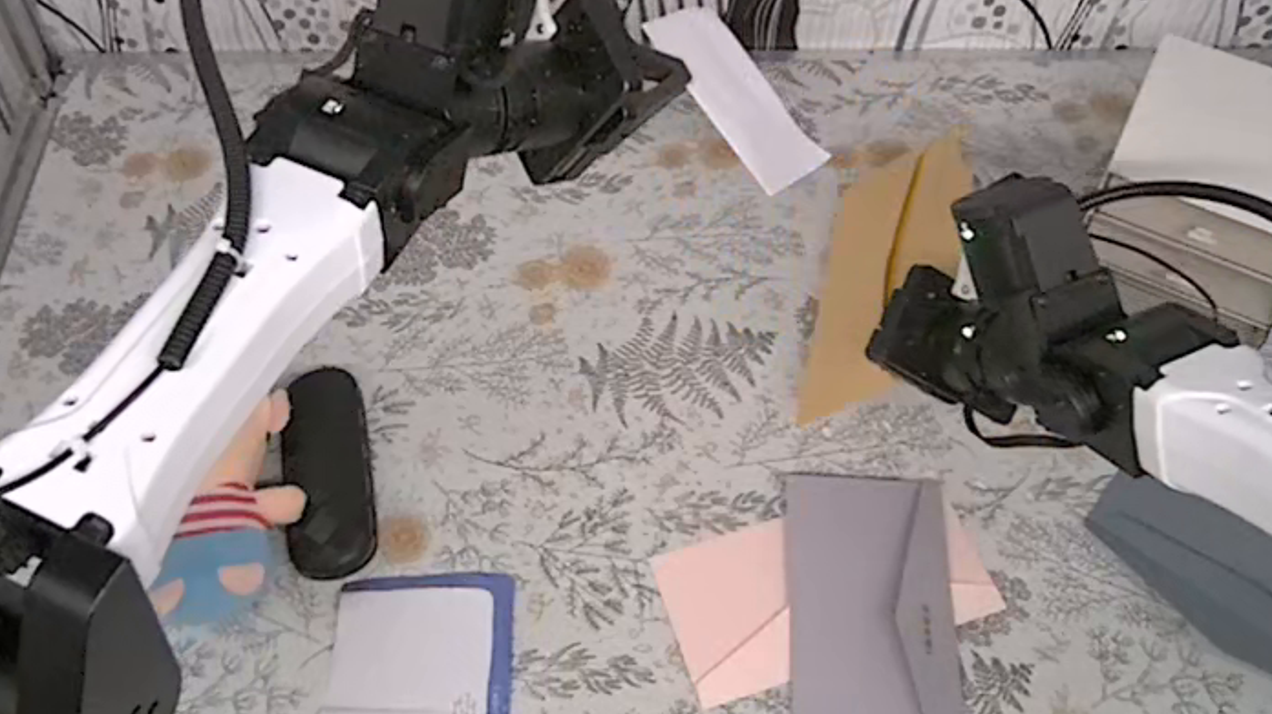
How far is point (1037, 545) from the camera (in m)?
0.93
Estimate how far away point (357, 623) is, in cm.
90.1
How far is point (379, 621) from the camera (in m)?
0.90
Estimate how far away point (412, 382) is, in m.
1.02
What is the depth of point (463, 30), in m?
0.62
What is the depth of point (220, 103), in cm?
58.2
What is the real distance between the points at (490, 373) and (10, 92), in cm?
56.2
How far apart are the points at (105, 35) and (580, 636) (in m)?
0.72
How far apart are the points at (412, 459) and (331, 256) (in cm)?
46.6
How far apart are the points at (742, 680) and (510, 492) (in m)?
0.21
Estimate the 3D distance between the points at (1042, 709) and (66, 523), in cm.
65.5
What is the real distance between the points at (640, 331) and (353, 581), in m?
0.29
